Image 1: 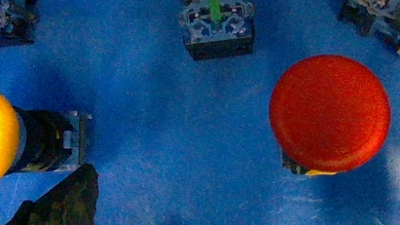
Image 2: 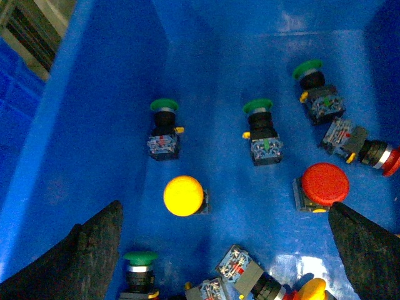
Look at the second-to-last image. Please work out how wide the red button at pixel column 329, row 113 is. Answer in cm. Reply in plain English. 3.6 cm wide.
